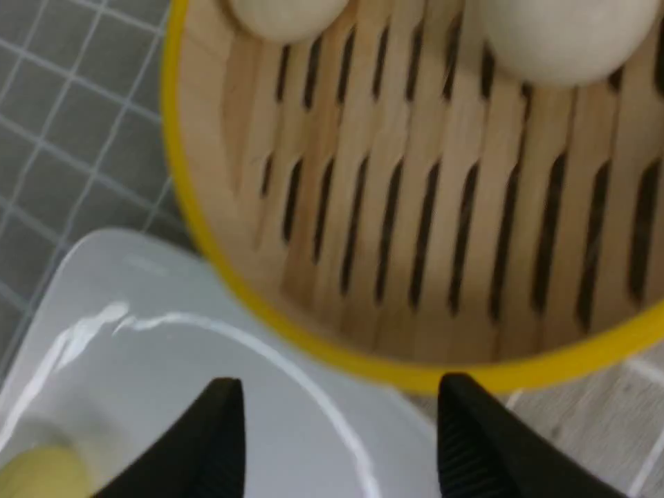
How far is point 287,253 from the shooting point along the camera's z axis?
0.259 m

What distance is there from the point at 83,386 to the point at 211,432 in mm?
249

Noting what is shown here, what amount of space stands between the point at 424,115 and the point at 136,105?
17.2cm

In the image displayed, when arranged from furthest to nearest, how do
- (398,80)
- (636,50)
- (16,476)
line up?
(16,476) > (398,80) > (636,50)

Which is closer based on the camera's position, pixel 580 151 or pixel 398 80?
pixel 580 151

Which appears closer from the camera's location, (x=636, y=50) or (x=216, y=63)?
(x=636, y=50)

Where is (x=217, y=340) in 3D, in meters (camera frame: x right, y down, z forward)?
(-0.052, 0.042, 0.284)

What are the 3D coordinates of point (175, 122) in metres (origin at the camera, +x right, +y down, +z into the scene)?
(-0.061, -0.049, 0.245)

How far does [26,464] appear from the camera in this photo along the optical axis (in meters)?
0.283

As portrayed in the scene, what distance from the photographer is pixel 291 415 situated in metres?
0.265

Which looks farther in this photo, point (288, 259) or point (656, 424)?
point (288, 259)

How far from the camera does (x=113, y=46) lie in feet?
1.158

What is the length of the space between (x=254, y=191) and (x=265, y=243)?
2.4 centimetres

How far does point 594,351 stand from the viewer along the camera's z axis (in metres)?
0.173

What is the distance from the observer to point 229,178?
0.264 metres

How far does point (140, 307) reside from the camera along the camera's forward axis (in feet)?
0.995

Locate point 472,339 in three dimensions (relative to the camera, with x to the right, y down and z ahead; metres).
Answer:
(0.049, 0.032, 0.220)

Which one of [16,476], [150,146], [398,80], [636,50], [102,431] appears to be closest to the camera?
[636,50]

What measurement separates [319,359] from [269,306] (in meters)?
0.028

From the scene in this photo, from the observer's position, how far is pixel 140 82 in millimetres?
340

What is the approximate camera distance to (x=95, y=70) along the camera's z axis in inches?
14.00

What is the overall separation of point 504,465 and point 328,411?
0.588 feet

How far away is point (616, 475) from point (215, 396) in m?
0.175
